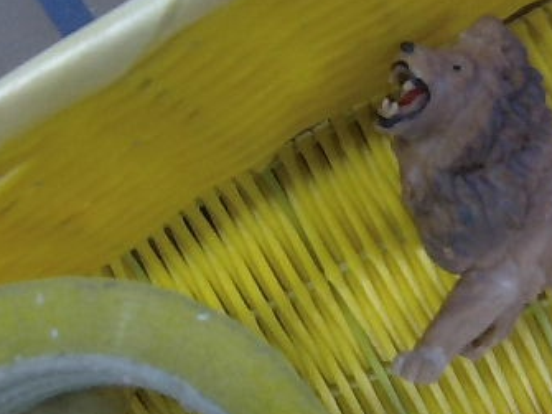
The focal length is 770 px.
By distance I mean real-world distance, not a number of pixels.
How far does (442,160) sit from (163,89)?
5.9 centimetres

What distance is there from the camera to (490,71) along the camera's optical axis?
16.1 cm

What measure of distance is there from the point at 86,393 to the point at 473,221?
104mm

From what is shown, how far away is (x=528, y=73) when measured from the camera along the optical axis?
163 mm

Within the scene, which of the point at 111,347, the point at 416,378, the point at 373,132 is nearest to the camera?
the point at 111,347

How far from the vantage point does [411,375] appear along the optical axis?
0.169 metres

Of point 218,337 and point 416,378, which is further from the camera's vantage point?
point 416,378

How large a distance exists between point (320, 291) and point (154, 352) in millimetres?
74

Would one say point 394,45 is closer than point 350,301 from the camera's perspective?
Yes

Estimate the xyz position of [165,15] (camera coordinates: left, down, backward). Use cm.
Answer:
(1.9, -3.2, -13.1)

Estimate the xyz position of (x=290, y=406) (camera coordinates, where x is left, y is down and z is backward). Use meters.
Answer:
(-0.003, 0.036, -0.136)

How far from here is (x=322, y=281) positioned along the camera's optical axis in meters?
0.201

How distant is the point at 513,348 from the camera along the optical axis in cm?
20.3

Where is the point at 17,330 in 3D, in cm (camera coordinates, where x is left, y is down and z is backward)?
(4.6, 2.2, -13.4)

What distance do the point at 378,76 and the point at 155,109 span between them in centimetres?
5.9

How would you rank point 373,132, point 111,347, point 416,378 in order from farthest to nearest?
point 373,132 > point 416,378 > point 111,347

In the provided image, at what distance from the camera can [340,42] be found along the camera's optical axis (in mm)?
164

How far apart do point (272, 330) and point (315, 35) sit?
0.083 m

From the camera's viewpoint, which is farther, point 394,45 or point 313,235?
point 313,235

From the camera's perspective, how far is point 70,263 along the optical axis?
19.6 cm

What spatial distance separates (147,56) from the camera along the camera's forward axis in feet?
0.448

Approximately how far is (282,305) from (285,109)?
54 millimetres

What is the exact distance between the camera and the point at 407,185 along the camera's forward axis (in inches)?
6.65
